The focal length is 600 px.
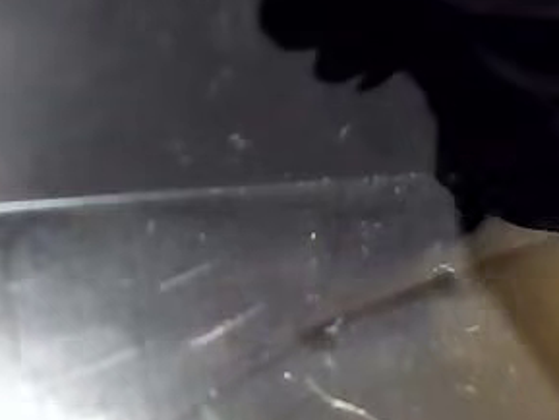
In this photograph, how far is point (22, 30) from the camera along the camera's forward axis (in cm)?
7.2

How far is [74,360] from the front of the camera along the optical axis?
0.235 ft

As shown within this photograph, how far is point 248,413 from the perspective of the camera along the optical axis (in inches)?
3.14

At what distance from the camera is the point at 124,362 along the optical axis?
7.5cm

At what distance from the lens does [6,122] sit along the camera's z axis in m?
0.07

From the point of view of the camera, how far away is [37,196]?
0.250 ft

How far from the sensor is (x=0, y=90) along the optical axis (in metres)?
0.07
